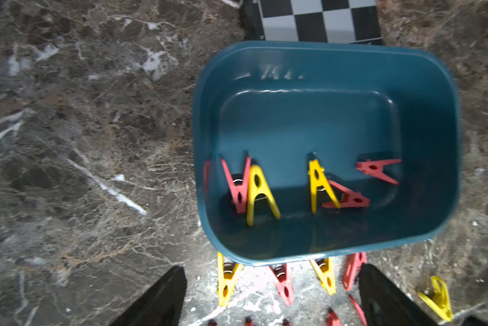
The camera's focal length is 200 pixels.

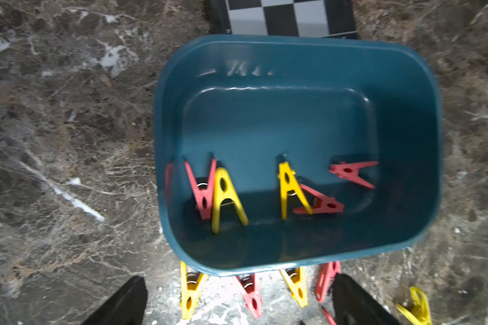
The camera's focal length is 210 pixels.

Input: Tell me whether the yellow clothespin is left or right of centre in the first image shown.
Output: Right.
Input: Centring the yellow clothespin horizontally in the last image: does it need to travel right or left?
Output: Left.
